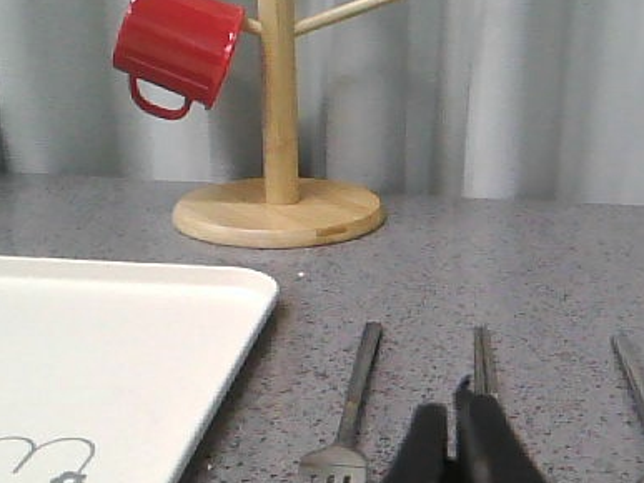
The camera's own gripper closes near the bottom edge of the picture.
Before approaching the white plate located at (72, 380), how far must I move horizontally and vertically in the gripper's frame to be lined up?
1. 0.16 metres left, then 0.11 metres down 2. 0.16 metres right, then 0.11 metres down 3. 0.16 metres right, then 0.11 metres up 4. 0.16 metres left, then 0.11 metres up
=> 1
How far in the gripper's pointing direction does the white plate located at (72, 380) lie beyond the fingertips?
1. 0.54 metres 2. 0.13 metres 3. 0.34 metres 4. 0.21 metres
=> 4
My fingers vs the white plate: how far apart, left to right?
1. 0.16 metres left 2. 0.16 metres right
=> 1
